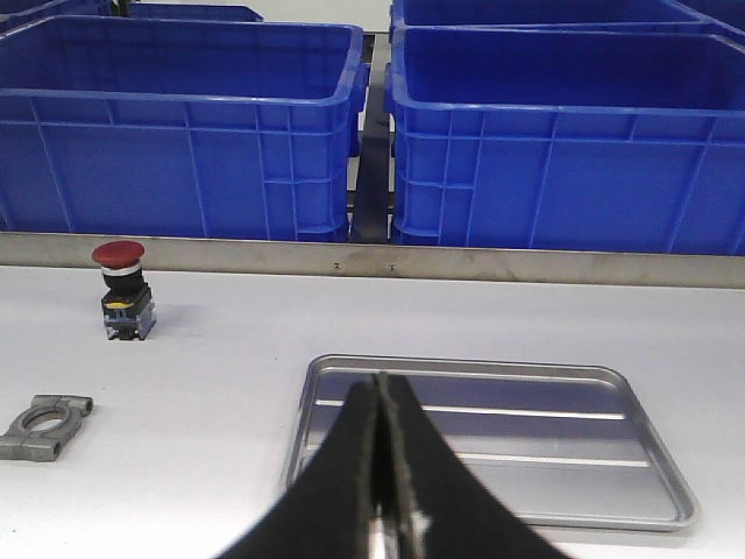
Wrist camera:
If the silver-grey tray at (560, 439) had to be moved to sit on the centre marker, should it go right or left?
left
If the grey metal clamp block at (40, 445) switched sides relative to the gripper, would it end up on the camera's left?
no
